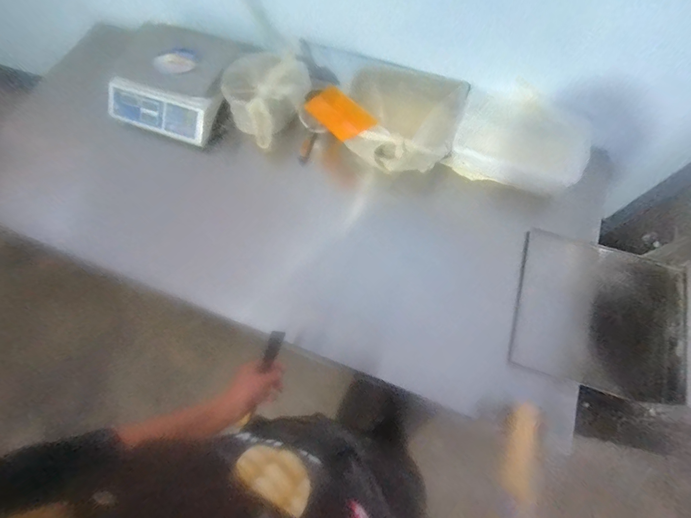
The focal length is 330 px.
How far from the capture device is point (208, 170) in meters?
1.002

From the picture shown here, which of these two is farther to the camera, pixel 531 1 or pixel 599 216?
pixel 531 1

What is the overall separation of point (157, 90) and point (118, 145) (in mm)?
255

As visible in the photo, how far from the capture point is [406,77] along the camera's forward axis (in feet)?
2.784

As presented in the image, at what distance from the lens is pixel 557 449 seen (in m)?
0.696

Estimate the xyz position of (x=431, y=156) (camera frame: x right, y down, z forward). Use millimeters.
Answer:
(217, -260, 840)

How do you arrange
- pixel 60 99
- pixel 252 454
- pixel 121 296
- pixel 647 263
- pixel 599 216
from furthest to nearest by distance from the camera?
pixel 60 99 → pixel 599 216 → pixel 647 263 → pixel 121 296 → pixel 252 454

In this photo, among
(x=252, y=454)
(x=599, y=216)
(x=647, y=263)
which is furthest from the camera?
(x=599, y=216)

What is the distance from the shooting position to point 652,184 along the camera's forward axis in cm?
95.2

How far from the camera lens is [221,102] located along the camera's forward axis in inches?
35.48

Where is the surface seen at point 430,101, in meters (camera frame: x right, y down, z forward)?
(0.219, -0.405, 0.857)

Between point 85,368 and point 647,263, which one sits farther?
point 647,263

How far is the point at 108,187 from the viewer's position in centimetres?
103.0

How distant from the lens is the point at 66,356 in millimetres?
690

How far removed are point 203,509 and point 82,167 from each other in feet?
3.730

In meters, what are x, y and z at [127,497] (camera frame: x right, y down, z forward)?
(-0.147, 0.160, 0.224)

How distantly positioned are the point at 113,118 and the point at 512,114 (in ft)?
3.642

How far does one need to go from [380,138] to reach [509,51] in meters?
0.593

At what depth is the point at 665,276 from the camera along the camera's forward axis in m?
0.768

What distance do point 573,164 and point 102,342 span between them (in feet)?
3.782

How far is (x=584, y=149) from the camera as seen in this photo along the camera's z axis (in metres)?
0.827

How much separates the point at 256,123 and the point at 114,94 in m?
0.382

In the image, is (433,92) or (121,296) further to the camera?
(433,92)
